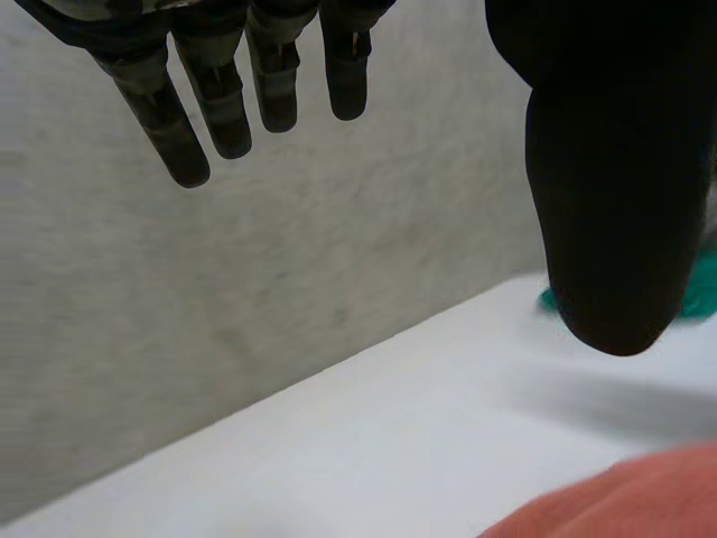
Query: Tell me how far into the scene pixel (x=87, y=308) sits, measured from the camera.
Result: about 21.8 in
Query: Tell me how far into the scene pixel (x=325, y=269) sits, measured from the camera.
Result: about 28.6 in
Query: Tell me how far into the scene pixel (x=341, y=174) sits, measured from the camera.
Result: about 29.2 in
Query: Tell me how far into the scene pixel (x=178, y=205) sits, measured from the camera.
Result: about 24.0 in
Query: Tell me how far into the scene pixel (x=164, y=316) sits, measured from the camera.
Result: about 23.6 in
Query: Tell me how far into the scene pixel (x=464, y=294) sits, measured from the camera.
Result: about 34.8 in
